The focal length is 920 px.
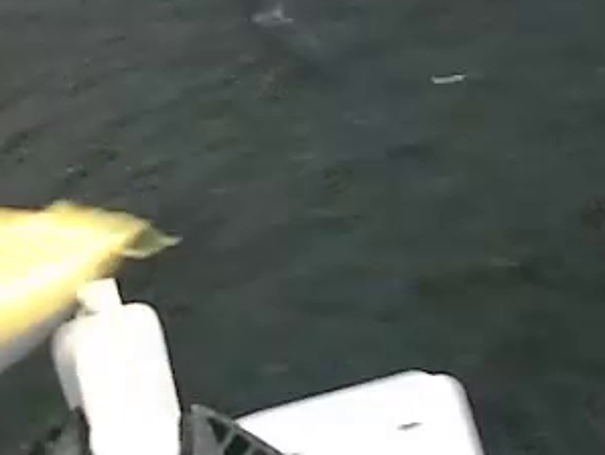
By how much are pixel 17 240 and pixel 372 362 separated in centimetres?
9.4

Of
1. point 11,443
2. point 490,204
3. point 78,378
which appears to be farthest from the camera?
point 490,204

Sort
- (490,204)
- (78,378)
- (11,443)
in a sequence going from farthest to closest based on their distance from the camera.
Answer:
(490,204)
(11,443)
(78,378)

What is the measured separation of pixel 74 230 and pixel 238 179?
0.084 meters

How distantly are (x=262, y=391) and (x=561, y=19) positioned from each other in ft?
0.349

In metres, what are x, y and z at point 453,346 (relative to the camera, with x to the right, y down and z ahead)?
(0.030, 0.023, 0.183)

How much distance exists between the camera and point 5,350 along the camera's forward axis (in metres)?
0.095

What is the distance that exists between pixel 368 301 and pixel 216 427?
71 millimetres

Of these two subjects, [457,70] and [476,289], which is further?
[457,70]

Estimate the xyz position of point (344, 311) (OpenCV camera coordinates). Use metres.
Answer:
(0.008, 0.017, 0.185)

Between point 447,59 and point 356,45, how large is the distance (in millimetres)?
20

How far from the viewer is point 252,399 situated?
0.177 metres

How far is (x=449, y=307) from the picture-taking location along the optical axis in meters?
0.187

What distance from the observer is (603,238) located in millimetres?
194

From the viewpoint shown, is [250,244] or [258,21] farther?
[258,21]

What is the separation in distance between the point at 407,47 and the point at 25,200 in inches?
3.52

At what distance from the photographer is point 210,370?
0.588 ft

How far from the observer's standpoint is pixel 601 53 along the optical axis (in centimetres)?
21.2

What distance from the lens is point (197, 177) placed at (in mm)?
196

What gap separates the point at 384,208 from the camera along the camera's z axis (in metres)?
0.195

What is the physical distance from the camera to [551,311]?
0.614 feet

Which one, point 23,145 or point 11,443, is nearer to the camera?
point 11,443

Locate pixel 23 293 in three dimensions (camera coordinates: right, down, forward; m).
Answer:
(-0.030, 0.007, 0.098)
